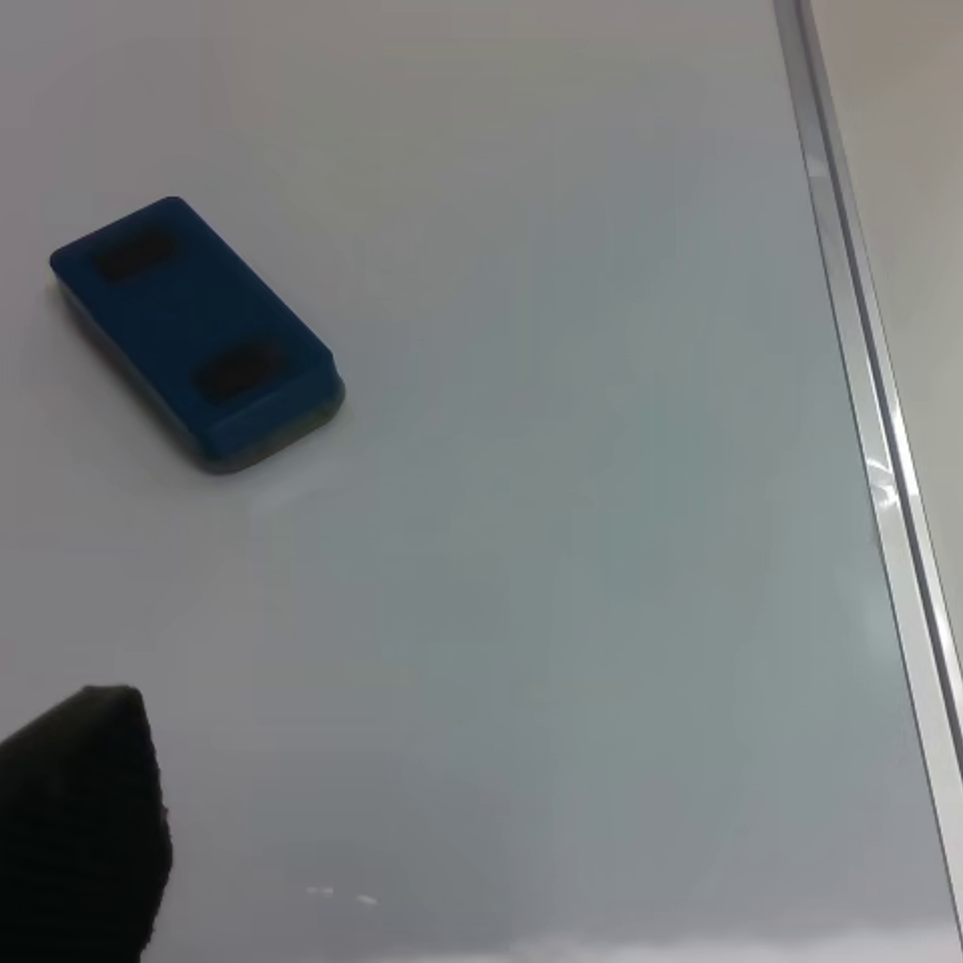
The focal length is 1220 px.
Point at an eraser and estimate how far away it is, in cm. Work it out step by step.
Position in the image: (193, 332)
Opposite edges: (134, 382), (259, 279)
Size in the image = sqrt((259 - 134)^2 + (382 - 279)^2) = 162 px
Physical size: about 5.7 cm
Depth = focal length * physical size / size in the image = 1220 * 5.7 / 162 = 42.9 cm
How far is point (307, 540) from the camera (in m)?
0.409
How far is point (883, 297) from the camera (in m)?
0.492
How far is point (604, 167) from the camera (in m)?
0.530
